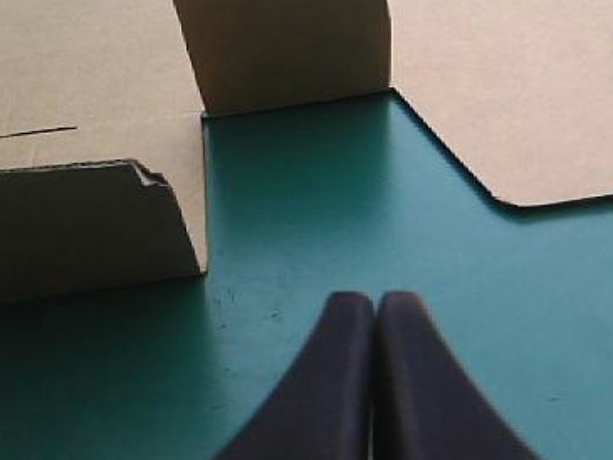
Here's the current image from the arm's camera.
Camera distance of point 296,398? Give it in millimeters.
About 91 mm.
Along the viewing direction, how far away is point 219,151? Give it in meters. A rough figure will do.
Around 0.40 m.
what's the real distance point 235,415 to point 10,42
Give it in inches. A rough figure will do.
Roughly 11 in in a straight line.
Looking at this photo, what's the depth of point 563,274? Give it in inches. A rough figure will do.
Depth: 14 in.
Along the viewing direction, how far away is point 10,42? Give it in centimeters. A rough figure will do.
It's about 47 cm away.
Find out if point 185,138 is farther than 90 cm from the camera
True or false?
False.
